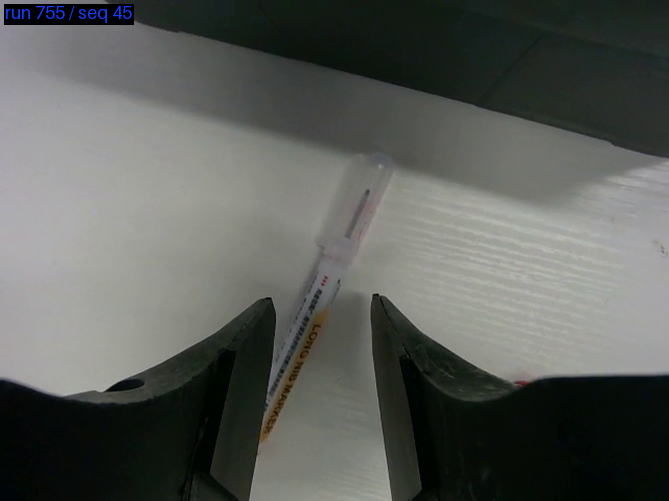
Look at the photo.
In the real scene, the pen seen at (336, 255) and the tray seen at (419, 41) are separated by 3 inches, point to point.
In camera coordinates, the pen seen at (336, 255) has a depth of 7 inches.
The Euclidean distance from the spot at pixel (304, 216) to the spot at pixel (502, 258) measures 3 inches.
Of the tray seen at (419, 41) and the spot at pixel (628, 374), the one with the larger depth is the spot at pixel (628, 374).
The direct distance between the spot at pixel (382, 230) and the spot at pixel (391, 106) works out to 2 inches.
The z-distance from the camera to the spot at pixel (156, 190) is 7 inches.
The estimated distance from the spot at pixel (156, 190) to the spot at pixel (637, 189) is 7 inches.
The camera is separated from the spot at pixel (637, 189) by 6 inches.
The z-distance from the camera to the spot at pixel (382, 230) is 6 inches.
